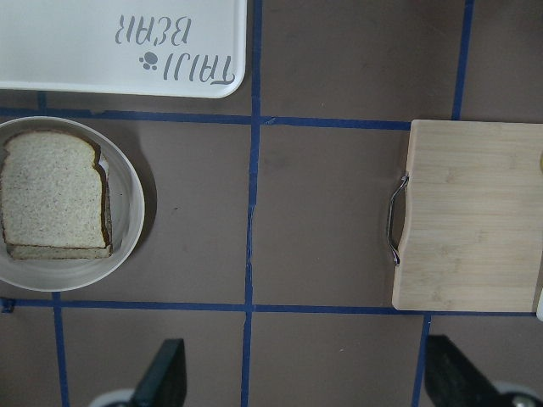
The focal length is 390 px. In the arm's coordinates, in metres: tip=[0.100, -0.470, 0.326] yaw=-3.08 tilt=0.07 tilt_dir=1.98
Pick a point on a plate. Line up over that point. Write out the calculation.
Plate: at (32, 275)
Where the gripper would land: (277, 209)
Error right in the image: about -0.305 m
Error up in the image: about -0.073 m
Image right, in the arm's axes = (cos(yaw), sin(yaw)) = (cos(-3.08), sin(-3.08)) = (-0.998, -0.062)
Image up, in the arm's axes = (-sin(yaw), cos(yaw)) = (0.062, -0.998)
Move = error right * image right + error up * image up = -0.305 * (-0.998, -0.062) + (-0.073) * (0.062, -0.998) = (0.300, 0.092) m
Goal = tip + move = (0.100, -0.470) + (0.300, 0.092) = (0.400, -0.378) m
Length of the move = sqrt(0.300^2 + 0.092^2) = 0.314 m
Lined up already (within 0.02 m)? 0.314 >= 0.02, so no
